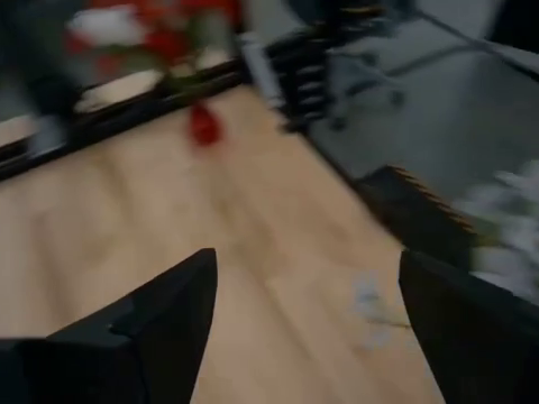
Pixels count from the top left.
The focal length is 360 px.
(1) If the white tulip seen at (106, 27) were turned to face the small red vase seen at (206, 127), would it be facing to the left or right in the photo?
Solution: Right
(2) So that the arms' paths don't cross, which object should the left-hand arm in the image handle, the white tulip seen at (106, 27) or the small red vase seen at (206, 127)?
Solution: The white tulip
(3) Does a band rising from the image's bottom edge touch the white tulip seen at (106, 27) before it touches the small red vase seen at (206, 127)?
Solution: No
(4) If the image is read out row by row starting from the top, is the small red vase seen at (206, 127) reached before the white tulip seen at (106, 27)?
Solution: No
